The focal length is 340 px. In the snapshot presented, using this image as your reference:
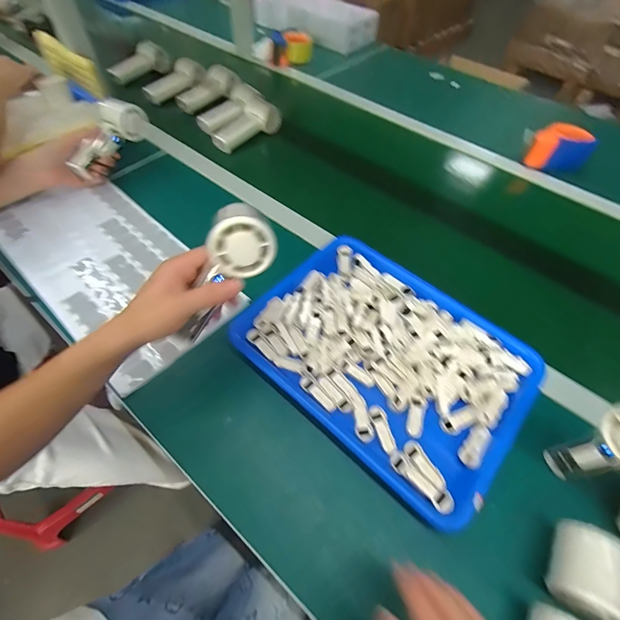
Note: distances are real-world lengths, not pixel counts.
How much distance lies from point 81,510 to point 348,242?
3.082 ft

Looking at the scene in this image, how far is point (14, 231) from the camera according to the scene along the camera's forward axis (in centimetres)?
54.3

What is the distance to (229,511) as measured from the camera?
0.345m

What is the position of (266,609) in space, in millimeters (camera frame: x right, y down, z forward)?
(-51, 349, 394)

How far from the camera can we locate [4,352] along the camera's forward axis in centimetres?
63.6

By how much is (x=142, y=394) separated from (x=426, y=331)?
36.1 cm

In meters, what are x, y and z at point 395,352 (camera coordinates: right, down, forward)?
(0.109, 0.054, 0.428)

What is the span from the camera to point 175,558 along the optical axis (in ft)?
1.586

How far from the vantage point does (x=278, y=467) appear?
1.217 feet

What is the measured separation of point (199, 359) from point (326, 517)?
9.17 inches

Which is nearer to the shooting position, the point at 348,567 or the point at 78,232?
the point at 348,567

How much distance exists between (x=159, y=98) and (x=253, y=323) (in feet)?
2.153

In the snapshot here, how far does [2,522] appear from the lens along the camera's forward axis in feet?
2.407

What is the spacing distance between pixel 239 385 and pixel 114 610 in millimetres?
312

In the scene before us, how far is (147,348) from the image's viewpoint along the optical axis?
427mm

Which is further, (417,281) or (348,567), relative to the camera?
(417,281)

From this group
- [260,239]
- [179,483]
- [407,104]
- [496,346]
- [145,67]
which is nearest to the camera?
[260,239]

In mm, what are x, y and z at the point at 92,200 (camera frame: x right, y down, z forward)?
(-386, -195, 597)

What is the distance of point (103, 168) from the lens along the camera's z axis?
0.593 m

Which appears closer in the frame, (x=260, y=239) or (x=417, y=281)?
(x=260, y=239)

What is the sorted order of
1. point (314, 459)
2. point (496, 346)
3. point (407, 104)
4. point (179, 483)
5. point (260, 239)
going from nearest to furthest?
point (260, 239) < point (314, 459) < point (496, 346) < point (179, 483) < point (407, 104)

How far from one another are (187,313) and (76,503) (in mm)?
842

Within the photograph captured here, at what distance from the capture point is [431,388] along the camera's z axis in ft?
1.334
